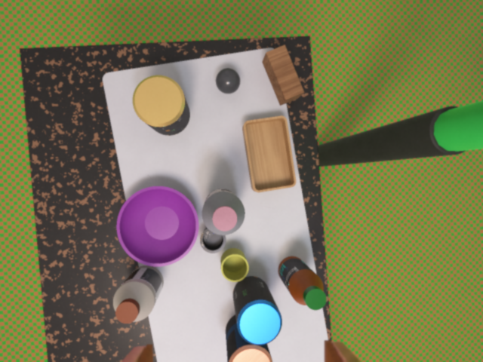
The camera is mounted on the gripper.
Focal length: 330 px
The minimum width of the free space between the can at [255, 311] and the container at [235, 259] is 1.2cm.
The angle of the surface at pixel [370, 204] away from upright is 90 degrees.
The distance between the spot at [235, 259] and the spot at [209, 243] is 5.7cm.
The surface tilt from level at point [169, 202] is 32 degrees.
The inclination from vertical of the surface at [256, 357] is 90 degrees.
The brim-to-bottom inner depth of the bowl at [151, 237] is 3.8cm.
